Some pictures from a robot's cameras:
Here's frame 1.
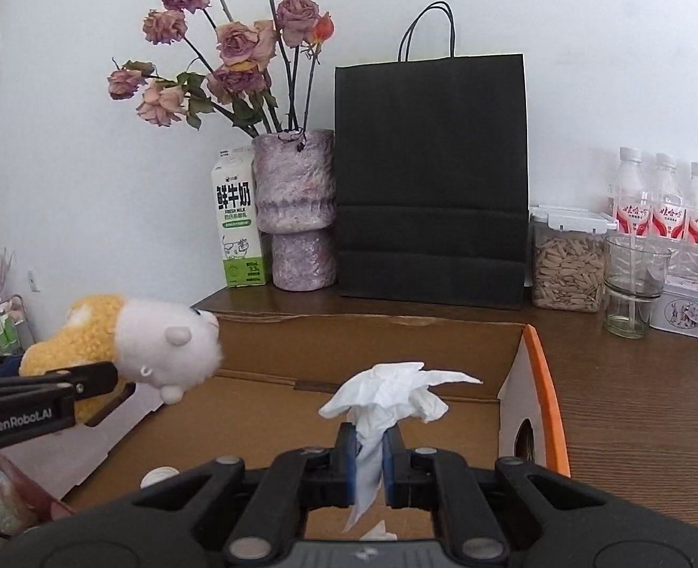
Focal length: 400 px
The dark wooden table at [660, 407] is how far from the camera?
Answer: 26 centimetres
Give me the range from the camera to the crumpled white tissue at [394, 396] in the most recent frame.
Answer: 13 centimetres
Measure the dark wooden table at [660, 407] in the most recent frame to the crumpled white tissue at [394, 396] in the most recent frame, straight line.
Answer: 30 centimetres
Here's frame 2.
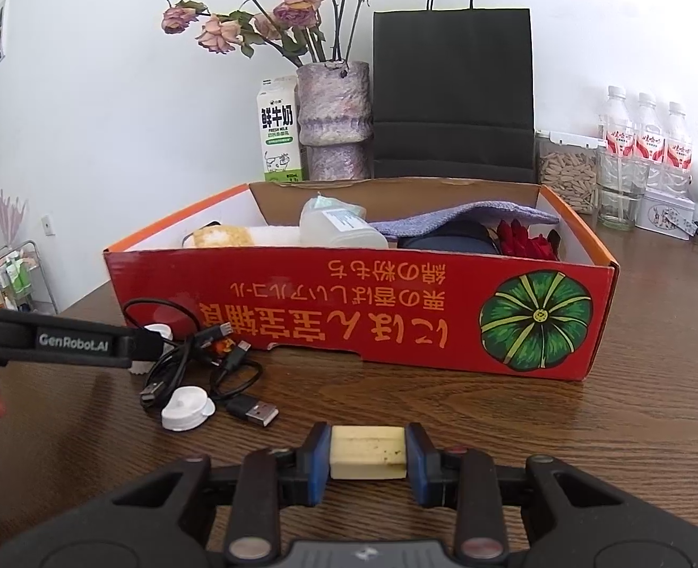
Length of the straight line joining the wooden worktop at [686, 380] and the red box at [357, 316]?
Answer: 22 centimetres
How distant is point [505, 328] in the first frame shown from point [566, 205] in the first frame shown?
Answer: 36 centimetres
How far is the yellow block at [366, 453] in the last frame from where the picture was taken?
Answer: 12 centimetres
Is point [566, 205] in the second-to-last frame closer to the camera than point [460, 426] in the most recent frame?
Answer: No
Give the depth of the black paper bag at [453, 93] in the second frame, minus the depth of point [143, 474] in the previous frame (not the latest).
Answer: 32 centimetres
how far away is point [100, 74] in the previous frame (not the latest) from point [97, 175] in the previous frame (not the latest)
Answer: 28 centimetres
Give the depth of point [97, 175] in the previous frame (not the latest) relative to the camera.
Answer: 89 centimetres
